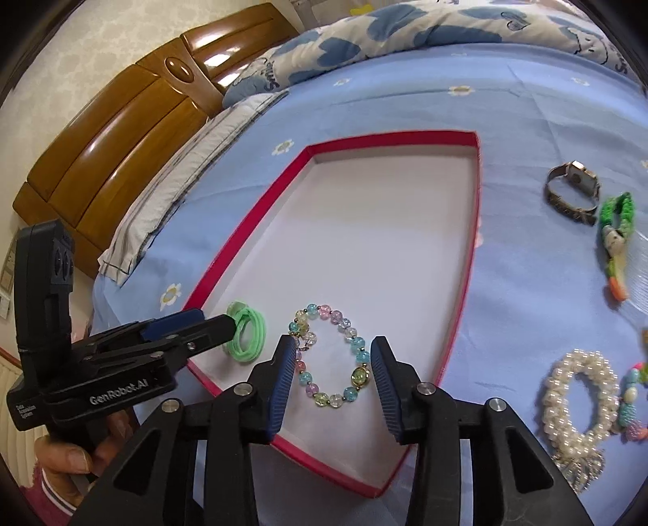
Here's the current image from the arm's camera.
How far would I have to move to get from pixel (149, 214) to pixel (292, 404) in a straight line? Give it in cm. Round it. 56 centimeters.
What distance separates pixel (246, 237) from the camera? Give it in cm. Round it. 25 centimeters.
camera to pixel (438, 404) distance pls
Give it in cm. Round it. 7 centimeters.
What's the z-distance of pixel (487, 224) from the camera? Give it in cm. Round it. 16 centimeters.
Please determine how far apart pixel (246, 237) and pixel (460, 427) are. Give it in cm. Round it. 24 centimeters.
